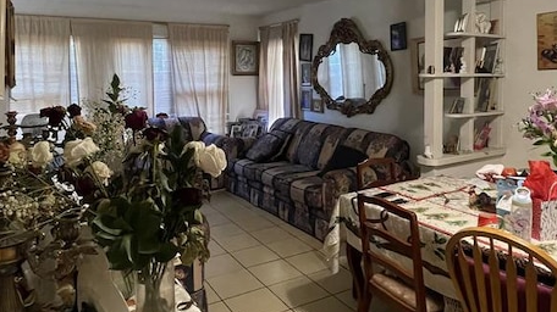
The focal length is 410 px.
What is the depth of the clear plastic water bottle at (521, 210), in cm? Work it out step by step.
Edges: (520, 187), (520, 238)
Real size ≈ 20.8 cm
Size in the image = 238 - 187 = 51 px
Depth = focal length * real size / size in the image = 410 * 20.8 / 51 = 167.2 cm
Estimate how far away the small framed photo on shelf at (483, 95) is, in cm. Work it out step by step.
Edges: (484, 78), (482, 112)
Real size ≈ 28.1 cm
Size in the image = sqrt((484 - 482)^2 + (112 - 78)^2) = 34 px
Depth = focal length * real size / size in the image = 410 * 28.1 / 34 = 338.9 cm
